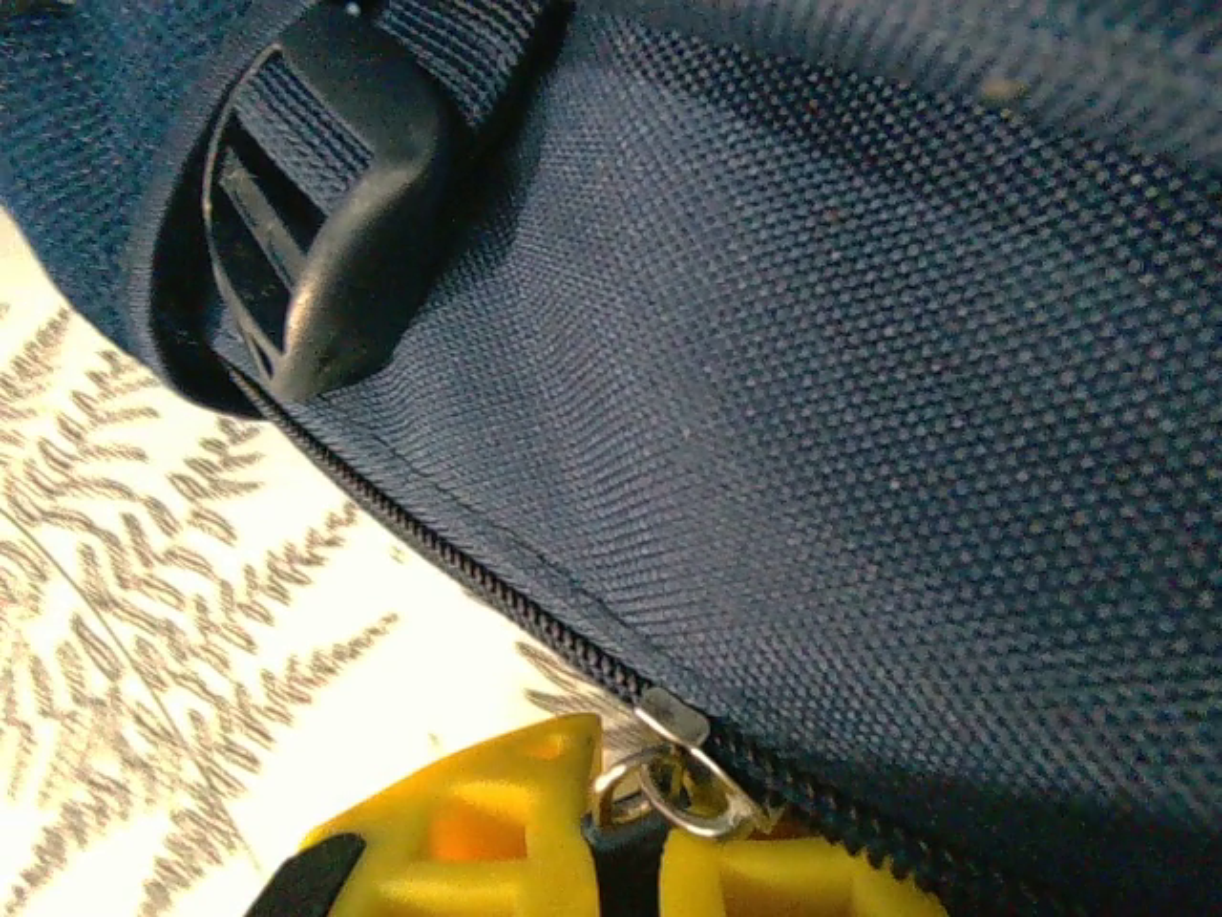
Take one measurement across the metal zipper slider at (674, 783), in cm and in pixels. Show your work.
True size ≈ 1.4 cm
Endpoints: (627, 757), (760, 832)
Size in pixels = √((760 − 627)² + (832 − 757)²) = 153 px
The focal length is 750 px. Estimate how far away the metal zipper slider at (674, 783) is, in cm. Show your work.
Distance from the camera = focal length × true size / size in pixels = 750 × 1.4 / 153 = 6.9 cm
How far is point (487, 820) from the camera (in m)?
0.071
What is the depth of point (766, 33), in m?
0.061
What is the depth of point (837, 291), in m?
0.063
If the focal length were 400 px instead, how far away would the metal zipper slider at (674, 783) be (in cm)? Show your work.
Distance from the camera = focal length × true size / size in pixels = 400 × 1.4 / 153 = 3.7 cm
